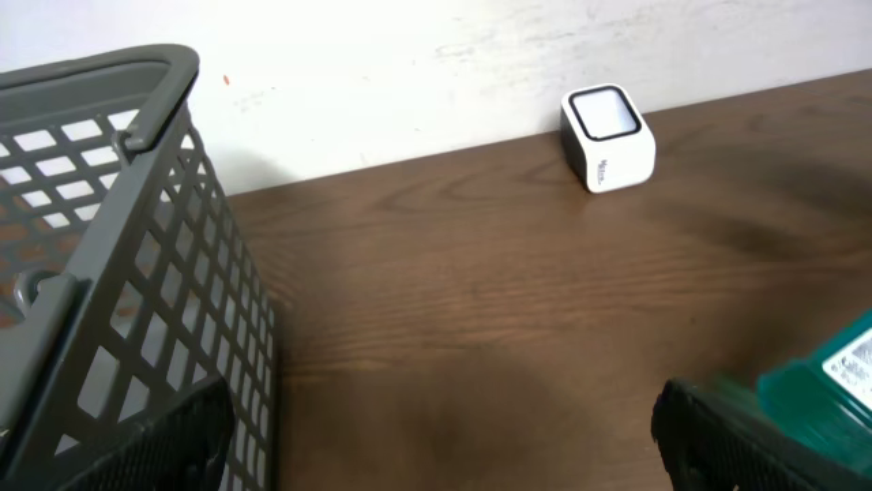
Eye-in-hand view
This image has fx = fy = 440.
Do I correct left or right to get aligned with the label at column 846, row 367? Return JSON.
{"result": "right"}

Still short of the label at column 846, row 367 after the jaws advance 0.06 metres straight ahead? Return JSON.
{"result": true}

